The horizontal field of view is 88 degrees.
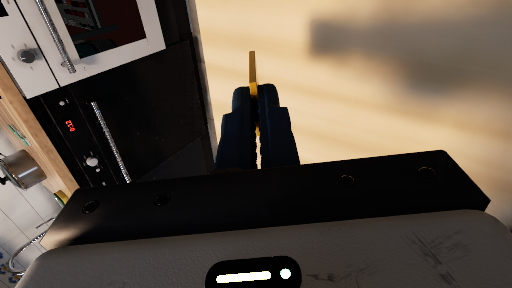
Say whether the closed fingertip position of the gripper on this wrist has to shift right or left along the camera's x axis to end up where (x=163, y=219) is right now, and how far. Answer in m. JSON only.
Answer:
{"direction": "left", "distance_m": 0.024}

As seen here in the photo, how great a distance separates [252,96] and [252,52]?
0.155ft

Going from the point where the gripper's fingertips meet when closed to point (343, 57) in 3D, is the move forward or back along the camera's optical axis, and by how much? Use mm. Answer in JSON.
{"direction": "forward", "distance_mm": 69}

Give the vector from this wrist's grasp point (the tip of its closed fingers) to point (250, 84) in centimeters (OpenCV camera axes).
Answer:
(-0.3, -0.5, -2.0)

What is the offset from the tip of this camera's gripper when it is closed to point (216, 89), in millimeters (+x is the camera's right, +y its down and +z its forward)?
(-52, -44, 187)

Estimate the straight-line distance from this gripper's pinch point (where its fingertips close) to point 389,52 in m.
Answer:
0.122

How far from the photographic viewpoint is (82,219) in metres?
0.072

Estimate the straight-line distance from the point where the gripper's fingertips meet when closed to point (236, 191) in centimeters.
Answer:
9.7

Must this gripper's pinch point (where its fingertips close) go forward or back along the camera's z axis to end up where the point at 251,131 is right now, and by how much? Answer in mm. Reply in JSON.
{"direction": "back", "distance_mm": 40}

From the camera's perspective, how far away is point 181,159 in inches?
65.40

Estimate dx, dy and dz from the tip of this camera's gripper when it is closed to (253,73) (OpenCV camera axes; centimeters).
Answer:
(-0.2, -1.3, -1.1)

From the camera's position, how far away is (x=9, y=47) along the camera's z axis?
0.814m

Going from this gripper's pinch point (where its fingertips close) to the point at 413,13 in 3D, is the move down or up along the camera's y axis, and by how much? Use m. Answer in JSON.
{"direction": "up", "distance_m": 0.064}

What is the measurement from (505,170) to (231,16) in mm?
273

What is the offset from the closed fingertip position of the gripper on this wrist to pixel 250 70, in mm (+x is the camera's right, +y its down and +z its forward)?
(-3, -16, -7)

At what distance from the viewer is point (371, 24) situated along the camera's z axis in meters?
0.205

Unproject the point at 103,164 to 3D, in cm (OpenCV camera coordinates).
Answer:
(-69.7, 9.4, 122.4)

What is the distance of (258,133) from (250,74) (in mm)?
35

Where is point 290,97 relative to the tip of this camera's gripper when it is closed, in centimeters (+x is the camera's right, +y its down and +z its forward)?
(3.7, -2.3, 12.4)

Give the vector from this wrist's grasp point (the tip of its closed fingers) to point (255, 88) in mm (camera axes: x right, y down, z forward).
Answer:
(0, -3, -19)
